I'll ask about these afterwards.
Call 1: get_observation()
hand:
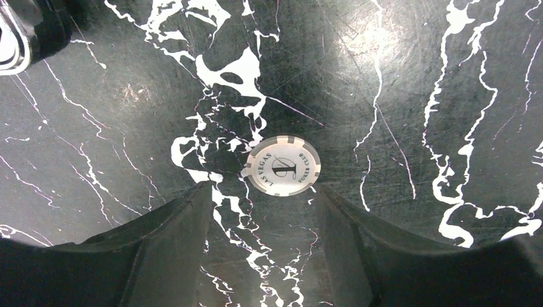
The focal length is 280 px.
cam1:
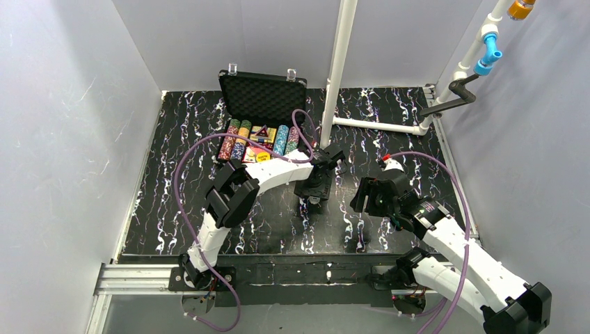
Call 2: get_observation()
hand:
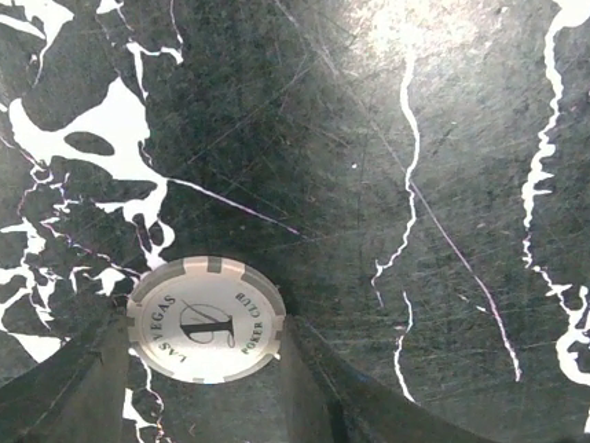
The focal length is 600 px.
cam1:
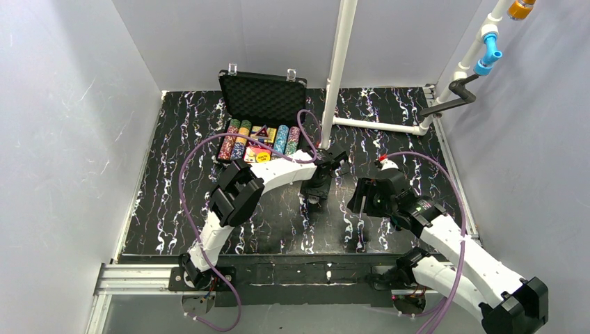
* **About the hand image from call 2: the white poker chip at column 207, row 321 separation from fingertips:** 0.5 centimeters
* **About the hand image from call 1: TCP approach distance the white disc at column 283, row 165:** 1.0 centimeters
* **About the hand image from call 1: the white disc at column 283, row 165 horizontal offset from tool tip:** 1.2 centimeters to the right
